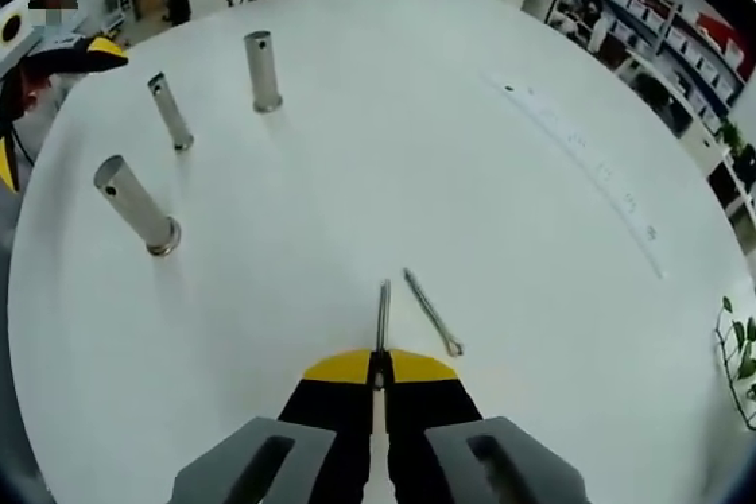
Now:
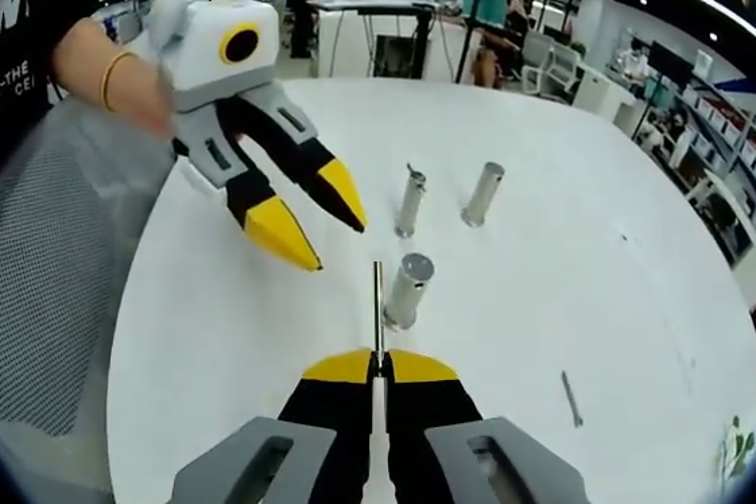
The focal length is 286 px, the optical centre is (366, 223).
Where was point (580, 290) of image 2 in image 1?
[430, 149]
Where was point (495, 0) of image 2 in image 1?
out of view
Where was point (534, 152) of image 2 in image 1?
[377, 26]
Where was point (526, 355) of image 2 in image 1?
[329, 249]
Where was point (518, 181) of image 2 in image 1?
[343, 53]
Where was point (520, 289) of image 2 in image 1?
[321, 163]
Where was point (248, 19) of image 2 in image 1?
moved
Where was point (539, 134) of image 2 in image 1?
[391, 10]
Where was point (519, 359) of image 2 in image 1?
[317, 257]
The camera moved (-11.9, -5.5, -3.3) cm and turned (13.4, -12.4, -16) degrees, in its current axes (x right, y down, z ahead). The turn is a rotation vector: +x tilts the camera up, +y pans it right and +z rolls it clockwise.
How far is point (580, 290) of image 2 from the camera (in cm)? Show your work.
In image 1: (430, 149)
Lens distortion: too large to triangulate
Depth by eye: about 22.1 cm
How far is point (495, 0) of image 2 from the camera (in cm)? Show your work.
In image 1: out of view, so can't triangulate
Depth by eye: about 119.7 cm
